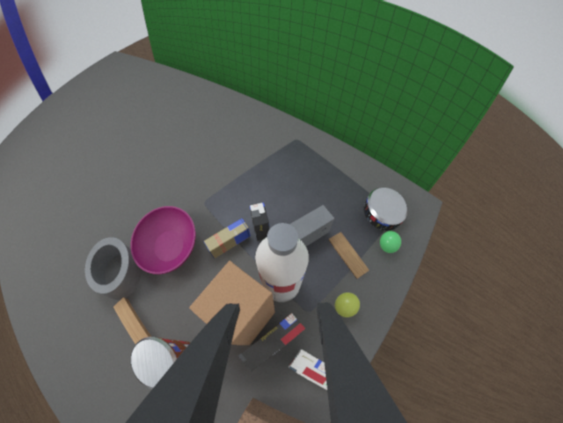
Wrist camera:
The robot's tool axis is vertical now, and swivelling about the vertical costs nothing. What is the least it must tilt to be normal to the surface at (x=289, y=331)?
0 degrees
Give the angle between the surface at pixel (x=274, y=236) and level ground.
0 degrees
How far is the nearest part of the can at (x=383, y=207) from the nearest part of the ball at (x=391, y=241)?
11 millimeters
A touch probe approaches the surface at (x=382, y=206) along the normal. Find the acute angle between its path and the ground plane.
90 degrees
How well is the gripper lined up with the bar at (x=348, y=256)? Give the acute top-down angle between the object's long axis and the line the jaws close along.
60 degrees
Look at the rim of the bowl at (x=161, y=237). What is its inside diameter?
123 millimeters
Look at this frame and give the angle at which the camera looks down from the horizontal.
59 degrees
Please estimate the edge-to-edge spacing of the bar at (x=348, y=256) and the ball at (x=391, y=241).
44 millimeters
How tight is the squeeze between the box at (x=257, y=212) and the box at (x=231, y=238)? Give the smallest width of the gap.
9 millimeters
